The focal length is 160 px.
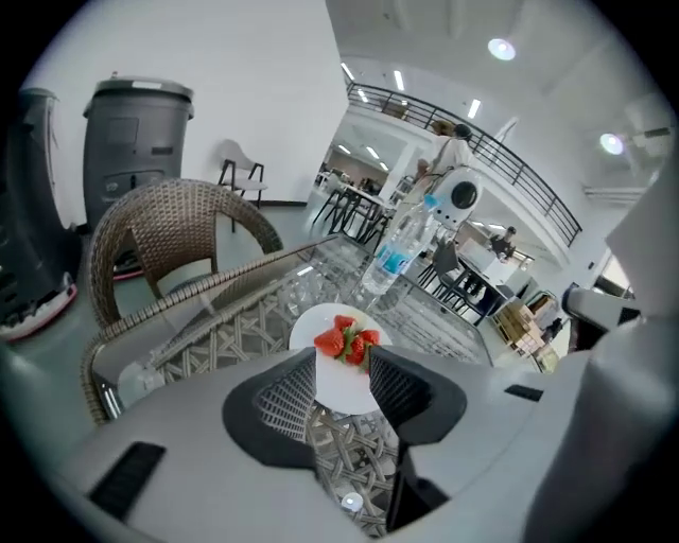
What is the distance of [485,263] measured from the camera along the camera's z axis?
138.6cm

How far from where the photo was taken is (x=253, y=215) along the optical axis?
488 millimetres

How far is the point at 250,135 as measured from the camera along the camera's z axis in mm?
1204

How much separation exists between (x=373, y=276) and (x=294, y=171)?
240.7cm

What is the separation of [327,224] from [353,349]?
253.2 cm

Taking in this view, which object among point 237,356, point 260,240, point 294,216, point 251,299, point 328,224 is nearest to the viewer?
point 237,356

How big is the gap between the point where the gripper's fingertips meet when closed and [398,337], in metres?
0.199

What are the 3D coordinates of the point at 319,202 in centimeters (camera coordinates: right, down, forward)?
(-47.2, -155.3, 347.3)

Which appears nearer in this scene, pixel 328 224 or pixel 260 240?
pixel 260 240

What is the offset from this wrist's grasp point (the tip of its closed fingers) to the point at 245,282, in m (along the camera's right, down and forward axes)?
(-0.146, -0.035, 0.103)

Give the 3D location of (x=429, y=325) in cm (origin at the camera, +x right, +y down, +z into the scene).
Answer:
(21.1, 13.2, 34.2)

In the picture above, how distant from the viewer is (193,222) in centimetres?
37.0

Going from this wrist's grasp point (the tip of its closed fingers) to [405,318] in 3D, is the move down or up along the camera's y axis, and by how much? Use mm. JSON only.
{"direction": "down", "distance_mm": 53}

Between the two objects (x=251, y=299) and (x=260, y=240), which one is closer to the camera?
(x=251, y=299)

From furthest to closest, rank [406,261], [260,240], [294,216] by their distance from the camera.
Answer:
[294,216] > [260,240] > [406,261]

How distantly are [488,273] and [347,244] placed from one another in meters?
1.867

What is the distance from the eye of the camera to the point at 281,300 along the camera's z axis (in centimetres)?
22.4

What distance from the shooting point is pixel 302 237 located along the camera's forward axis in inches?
72.06

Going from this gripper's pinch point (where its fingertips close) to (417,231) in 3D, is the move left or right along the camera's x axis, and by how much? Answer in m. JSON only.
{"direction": "right", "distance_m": 0.128}

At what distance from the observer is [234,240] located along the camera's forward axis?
1.254 metres

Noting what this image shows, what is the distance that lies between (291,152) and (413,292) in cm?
229.4

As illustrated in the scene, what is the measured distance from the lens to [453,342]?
1.071 feet

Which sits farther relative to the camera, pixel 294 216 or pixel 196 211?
pixel 294 216

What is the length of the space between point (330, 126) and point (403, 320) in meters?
2.919

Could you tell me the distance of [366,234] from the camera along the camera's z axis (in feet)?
7.423

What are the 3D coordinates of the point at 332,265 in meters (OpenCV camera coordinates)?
(-0.018, -0.010, 0.359)

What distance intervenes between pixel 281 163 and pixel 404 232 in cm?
221.1
